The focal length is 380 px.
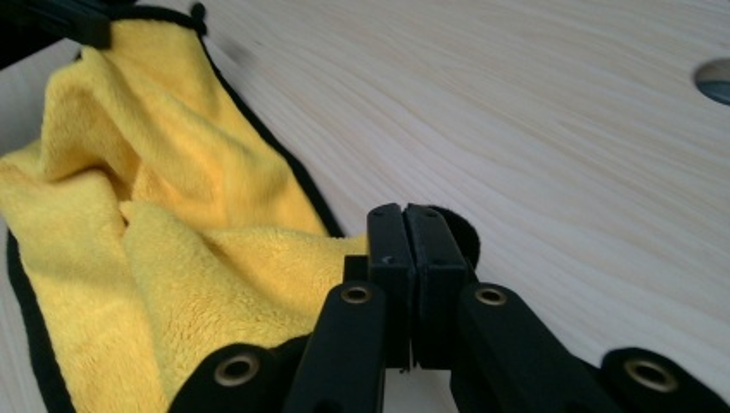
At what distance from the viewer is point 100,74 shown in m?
0.237

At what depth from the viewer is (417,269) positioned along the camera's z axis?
0.080 meters

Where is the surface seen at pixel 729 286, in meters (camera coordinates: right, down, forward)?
(0.166, 0.037, 0.170)

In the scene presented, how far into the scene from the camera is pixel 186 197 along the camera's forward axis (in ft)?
0.781

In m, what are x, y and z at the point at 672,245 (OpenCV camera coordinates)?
(0.153, 0.019, 0.184)

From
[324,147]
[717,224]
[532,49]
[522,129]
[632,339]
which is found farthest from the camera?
[532,49]

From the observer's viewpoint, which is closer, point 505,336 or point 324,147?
point 505,336

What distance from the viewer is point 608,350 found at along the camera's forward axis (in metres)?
0.163

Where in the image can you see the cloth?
(155, 258)

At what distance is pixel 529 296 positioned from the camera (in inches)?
7.18

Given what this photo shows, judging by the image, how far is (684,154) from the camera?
0.694 feet

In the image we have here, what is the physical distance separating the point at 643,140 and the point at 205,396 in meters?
0.262

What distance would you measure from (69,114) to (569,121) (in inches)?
12.36

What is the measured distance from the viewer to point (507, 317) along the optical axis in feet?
0.212

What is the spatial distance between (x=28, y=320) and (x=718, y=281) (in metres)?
0.360

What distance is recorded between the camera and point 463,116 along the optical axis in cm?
25.6

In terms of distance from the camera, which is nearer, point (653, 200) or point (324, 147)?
point (653, 200)

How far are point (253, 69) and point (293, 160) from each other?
12.6 cm
